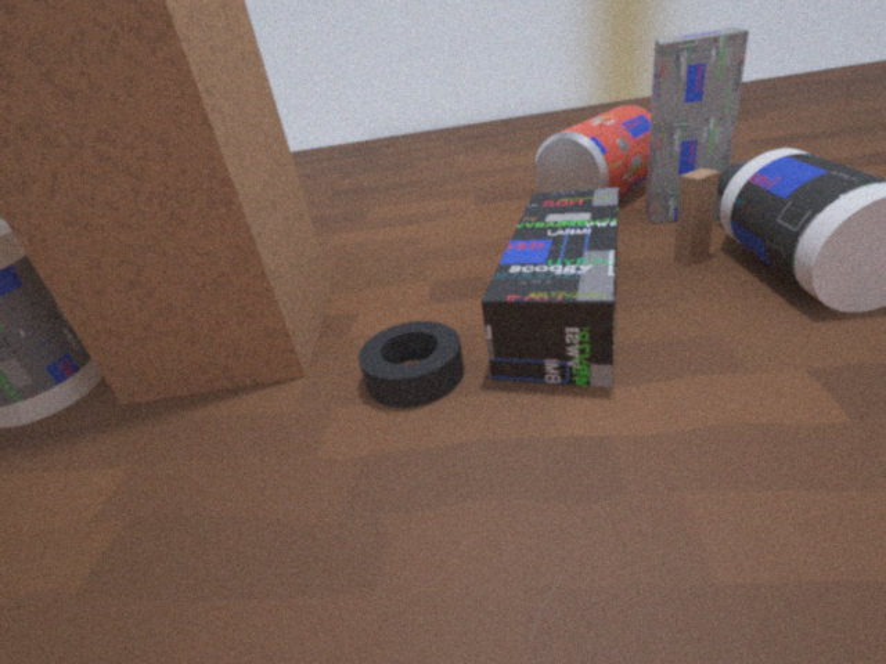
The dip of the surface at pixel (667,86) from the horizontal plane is 90 deg.
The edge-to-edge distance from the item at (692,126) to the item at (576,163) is 12mm.
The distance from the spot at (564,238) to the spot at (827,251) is 129mm.
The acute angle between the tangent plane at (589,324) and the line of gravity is 0 deg.
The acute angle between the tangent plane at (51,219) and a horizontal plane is 90 deg.
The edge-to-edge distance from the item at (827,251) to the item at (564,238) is 65mm.
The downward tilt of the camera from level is 31 deg.
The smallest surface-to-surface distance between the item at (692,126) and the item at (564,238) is 60mm.
